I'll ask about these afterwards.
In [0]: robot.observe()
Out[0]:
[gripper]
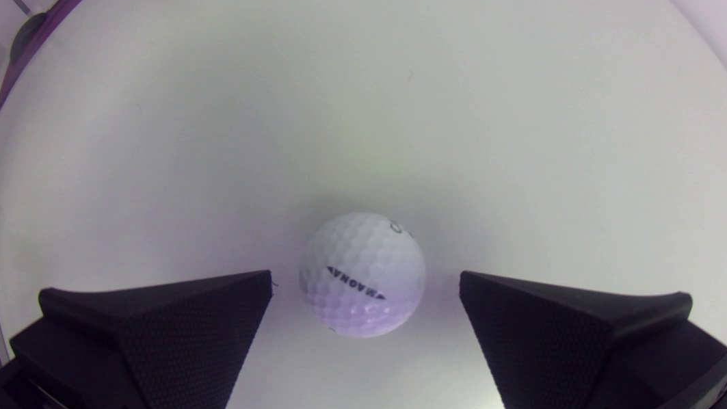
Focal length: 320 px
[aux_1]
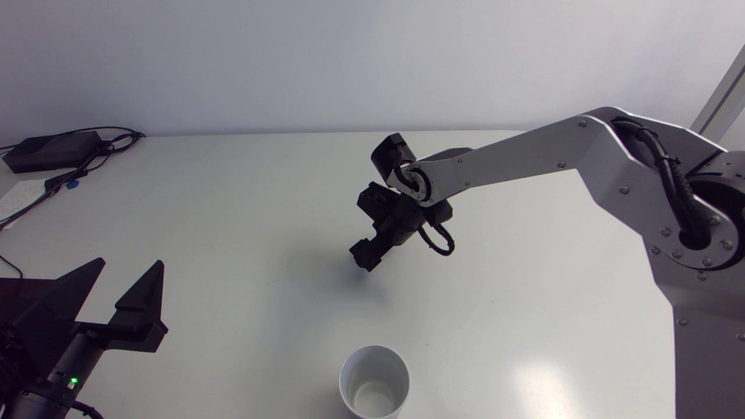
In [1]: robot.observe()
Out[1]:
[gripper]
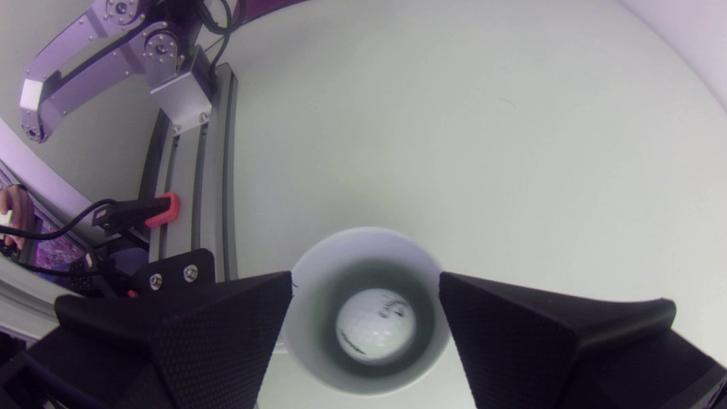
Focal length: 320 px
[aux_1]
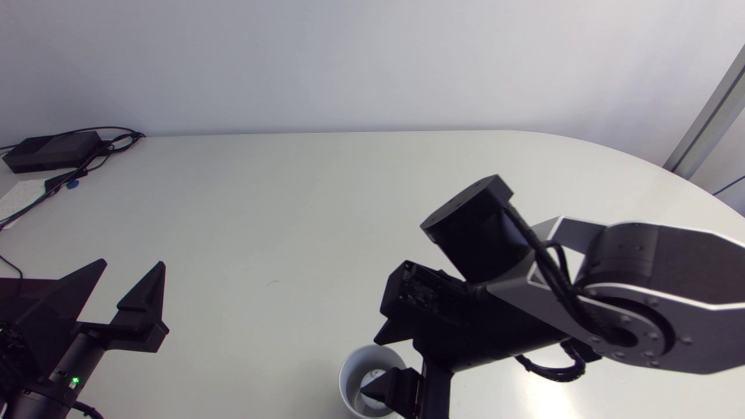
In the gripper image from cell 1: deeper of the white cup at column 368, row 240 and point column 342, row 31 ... point column 342, row 31
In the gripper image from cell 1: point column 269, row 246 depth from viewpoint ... 0.27 metres
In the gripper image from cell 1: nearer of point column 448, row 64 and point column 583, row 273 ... point column 583, row 273
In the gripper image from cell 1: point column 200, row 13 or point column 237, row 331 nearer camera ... point column 237, row 331
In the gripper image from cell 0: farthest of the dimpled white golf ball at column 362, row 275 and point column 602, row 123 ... point column 602, row 123
